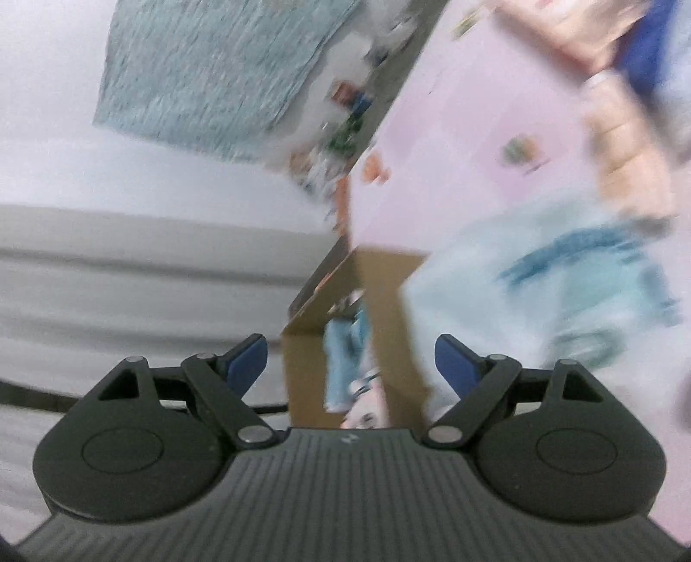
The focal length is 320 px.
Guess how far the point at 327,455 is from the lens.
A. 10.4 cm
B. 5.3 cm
B
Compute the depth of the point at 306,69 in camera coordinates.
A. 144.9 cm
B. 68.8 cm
A
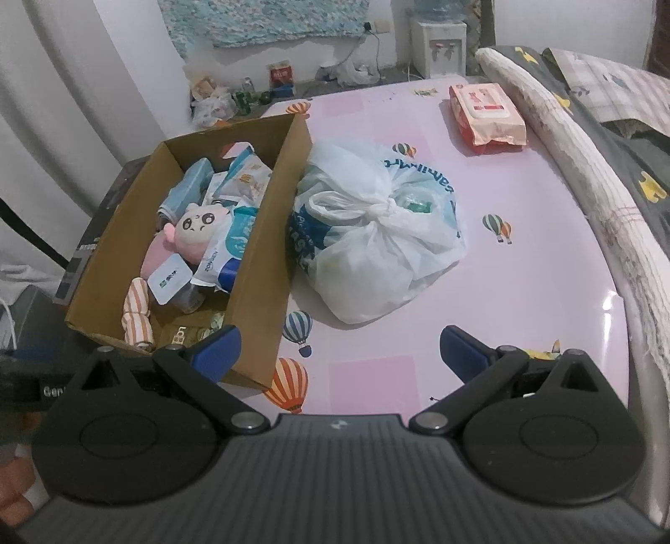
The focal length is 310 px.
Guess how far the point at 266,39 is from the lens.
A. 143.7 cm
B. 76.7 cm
A
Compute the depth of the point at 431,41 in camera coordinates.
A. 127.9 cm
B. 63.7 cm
A
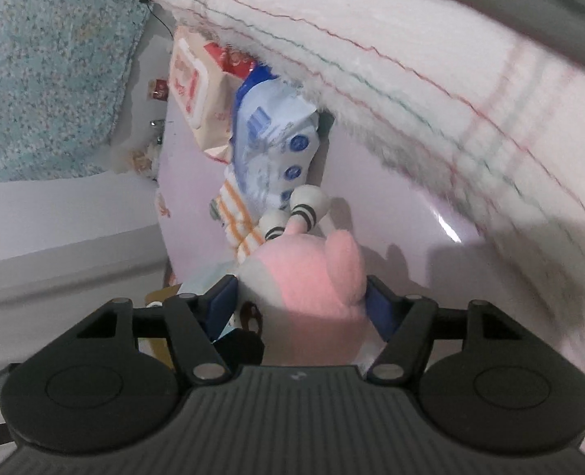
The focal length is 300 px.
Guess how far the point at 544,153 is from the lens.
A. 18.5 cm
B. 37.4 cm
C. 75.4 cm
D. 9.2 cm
D
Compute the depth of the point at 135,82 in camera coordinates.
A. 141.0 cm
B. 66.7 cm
A
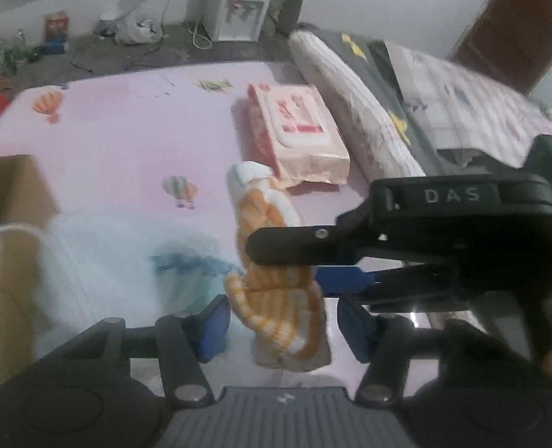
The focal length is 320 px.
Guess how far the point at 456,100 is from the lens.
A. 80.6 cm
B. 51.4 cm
B
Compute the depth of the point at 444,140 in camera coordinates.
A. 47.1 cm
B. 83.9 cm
A
